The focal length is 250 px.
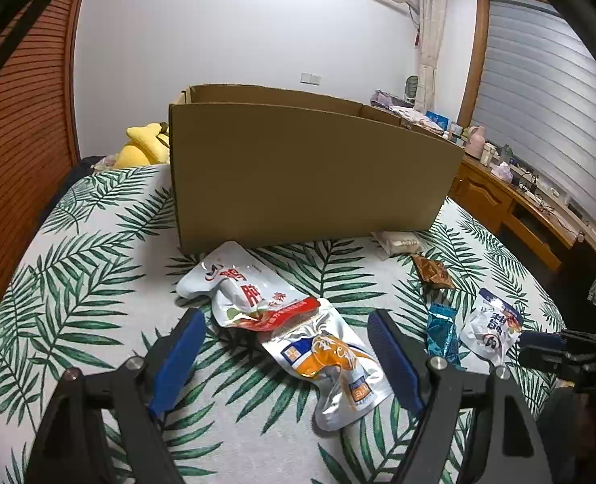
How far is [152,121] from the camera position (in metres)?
1.52

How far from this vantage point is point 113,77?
1.15 m

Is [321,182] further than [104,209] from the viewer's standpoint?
No

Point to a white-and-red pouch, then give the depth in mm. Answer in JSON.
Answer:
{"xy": [246, 293], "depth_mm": 156}

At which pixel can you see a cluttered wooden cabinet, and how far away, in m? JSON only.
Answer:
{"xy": [484, 194], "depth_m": 1.119}

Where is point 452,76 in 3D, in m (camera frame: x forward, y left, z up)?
(1.430, -1.316, 1.392)

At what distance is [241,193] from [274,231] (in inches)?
2.01

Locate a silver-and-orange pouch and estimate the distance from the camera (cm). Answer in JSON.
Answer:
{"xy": [330, 365], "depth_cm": 12.5}

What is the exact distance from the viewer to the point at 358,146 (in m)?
0.18

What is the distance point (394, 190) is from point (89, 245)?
30.8cm

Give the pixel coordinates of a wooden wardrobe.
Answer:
(11,148)

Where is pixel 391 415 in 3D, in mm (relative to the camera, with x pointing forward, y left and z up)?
(116, -59, -105)

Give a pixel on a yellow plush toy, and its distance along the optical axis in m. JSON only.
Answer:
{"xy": [142, 148], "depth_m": 0.673}

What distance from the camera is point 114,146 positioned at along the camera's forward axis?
1492 millimetres

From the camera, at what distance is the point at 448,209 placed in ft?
1.31

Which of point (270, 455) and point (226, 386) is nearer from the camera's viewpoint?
point (270, 455)

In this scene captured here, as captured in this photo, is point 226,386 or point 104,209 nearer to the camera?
point 226,386

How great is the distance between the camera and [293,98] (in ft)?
1.16

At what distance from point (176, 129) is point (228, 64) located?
1.90m

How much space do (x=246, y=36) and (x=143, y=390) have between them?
2080 mm

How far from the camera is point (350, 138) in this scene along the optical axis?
0.577 feet

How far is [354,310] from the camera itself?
182 millimetres

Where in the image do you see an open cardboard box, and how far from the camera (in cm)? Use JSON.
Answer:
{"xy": [310, 176], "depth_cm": 18.9}
